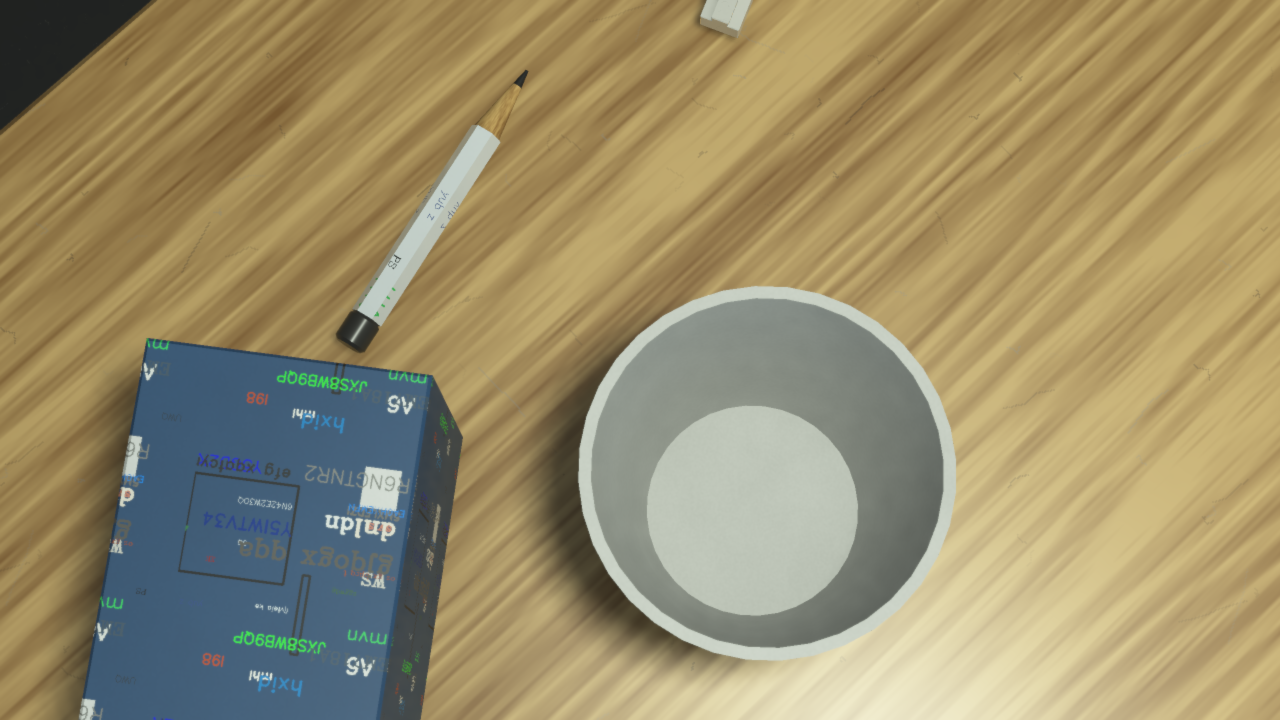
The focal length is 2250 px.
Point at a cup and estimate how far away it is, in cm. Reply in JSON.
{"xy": [767, 473], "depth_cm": 61.5}
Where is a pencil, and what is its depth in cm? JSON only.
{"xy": [427, 224], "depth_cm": 62.3}
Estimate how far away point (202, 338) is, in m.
0.626
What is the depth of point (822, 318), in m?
0.553
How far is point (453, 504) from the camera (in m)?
0.617
